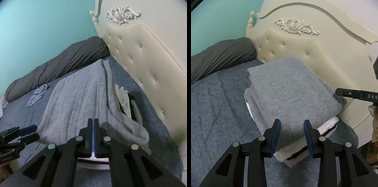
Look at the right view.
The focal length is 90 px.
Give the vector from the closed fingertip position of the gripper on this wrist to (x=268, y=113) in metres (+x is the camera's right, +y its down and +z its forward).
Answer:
(-0.038, -0.009, 0.017)

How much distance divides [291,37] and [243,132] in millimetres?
568

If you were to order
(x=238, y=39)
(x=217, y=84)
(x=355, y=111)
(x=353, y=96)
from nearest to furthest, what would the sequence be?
(x=353, y=96), (x=355, y=111), (x=217, y=84), (x=238, y=39)

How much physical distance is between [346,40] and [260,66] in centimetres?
38.6

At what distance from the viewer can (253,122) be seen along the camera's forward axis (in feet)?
1.224

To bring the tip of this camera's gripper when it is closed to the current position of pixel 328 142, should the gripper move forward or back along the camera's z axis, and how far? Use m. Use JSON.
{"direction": "back", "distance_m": 0.065}

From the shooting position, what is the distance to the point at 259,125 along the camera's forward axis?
0.479 feet

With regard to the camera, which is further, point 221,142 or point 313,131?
point 221,142

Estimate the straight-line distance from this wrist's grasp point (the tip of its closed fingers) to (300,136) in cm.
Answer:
3.0

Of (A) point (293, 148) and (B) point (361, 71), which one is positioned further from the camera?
(B) point (361, 71)

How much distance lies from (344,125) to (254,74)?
498 mm

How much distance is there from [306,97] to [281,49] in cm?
48.5

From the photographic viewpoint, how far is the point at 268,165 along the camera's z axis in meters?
0.243

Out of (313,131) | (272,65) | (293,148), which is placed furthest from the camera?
(272,65)

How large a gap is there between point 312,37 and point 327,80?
0.247m

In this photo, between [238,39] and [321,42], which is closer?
[321,42]

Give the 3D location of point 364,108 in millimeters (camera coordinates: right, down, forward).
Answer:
(411, 71, 316)

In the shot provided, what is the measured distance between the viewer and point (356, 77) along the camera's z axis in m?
0.312

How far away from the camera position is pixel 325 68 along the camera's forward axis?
1.323ft

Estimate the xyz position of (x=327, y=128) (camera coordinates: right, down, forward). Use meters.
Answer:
(0.129, 0.107, 0.234)

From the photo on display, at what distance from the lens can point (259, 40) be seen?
670 mm

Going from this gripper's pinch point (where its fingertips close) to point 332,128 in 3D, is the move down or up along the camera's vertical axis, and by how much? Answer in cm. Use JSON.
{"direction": "down", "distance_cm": 8.4}

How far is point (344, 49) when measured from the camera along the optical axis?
306mm

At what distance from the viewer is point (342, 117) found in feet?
1.424

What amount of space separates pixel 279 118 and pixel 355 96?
153 mm

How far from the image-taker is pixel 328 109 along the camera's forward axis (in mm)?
167

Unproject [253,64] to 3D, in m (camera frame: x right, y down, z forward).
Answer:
(-0.270, -0.254, 0.723)
